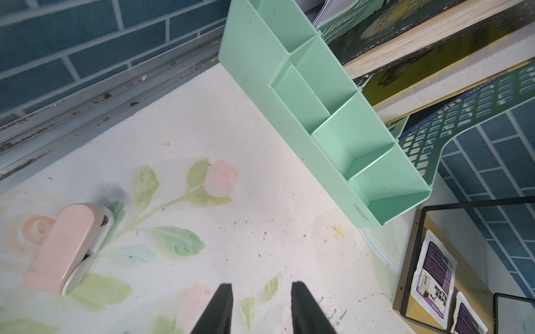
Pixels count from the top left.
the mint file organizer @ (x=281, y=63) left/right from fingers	Right: 0.022m
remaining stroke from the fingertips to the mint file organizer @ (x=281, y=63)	0.177m
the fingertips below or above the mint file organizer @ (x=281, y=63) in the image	Below
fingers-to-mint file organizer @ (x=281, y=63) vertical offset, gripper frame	Up: 0.102m
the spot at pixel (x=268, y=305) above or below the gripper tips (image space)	Below
